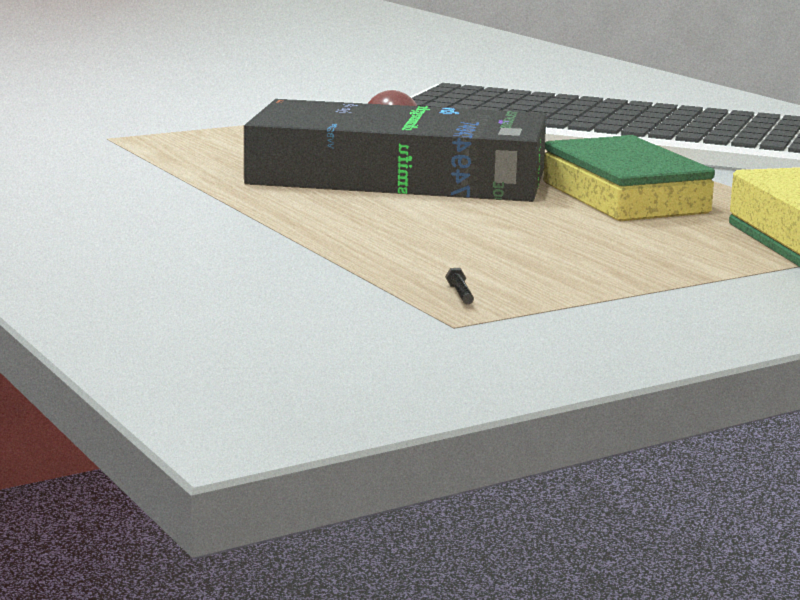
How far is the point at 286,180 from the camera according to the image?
1.02m

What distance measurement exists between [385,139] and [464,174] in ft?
0.17

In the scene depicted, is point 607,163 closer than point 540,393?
No

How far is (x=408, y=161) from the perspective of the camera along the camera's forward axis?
1.00 metres

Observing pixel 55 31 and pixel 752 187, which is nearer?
pixel 752 187

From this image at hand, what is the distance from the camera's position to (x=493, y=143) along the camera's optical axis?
994 millimetres

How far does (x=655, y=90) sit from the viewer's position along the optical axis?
1363 mm

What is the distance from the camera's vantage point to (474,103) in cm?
120.4

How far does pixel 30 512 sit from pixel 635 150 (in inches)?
59.80

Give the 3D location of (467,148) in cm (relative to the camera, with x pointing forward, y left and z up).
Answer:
(99.7, -4.1, 9.3)

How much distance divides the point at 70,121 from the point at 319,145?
26.8 cm

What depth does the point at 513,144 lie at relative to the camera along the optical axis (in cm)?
99.2

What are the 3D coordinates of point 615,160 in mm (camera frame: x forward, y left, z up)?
(992, -131, 85)

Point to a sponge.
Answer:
[628,177]

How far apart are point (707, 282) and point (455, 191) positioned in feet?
0.68

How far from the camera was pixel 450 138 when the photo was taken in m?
1.00

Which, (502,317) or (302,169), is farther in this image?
(302,169)

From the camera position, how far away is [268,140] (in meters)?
1.01
